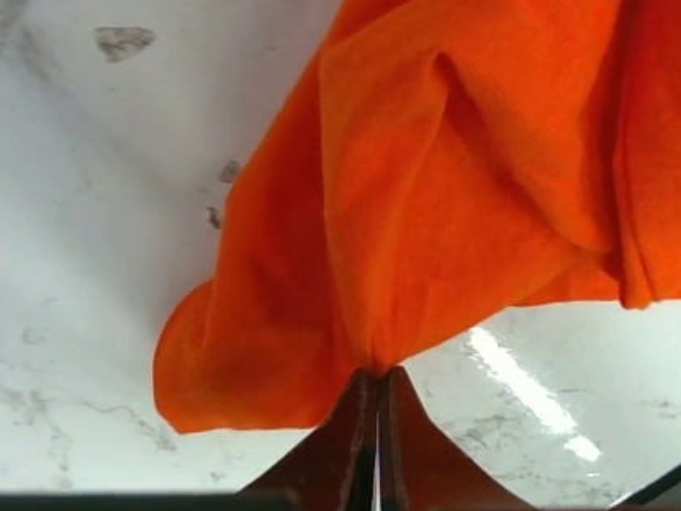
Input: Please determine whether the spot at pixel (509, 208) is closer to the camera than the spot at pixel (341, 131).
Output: No
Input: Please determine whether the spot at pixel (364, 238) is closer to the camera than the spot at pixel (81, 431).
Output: Yes
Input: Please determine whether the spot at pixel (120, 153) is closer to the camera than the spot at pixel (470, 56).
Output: No
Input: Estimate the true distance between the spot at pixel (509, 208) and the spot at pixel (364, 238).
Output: Roughly 3.5 cm.
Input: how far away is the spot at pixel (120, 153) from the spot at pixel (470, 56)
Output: It's about 7.7 cm.
